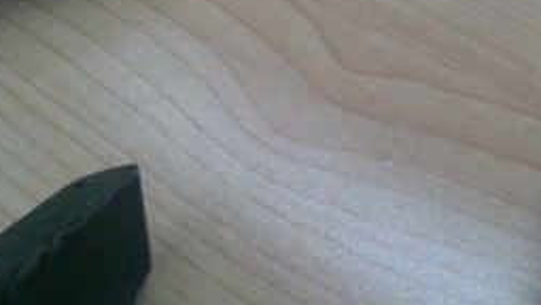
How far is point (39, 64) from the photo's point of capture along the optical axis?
129 mm

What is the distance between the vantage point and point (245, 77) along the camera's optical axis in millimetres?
120

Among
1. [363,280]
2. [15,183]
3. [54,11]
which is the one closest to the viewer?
[363,280]

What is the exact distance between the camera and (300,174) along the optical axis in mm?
106

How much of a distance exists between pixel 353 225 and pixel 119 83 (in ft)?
0.23

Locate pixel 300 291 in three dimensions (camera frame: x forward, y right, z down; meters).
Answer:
(0.094, 0.006, 0.028)

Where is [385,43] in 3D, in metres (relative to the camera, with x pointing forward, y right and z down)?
(0.120, 0.030, -0.029)

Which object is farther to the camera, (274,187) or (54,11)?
(54,11)

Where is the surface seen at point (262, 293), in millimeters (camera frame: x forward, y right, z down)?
(95, -1, 29)

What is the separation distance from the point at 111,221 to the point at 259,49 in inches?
2.62

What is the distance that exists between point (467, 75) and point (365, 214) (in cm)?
4.6

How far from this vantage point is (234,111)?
0.12m

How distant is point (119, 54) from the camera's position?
12.8cm

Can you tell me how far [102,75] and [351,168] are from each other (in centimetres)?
6.9

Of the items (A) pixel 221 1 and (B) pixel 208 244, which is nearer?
(B) pixel 208 244

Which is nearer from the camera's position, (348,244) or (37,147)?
(348,244)

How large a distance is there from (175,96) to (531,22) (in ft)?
0.32

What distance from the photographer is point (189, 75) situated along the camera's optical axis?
12.2 cm

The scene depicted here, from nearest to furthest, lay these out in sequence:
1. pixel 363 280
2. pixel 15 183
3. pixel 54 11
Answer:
pixel 363 280 → pixel 15 183 → pixel 54 11

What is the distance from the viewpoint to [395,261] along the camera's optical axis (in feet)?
0.31

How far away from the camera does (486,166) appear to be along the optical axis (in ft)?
0.33

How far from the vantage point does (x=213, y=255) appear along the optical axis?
0.328ft

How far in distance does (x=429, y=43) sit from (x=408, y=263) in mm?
59
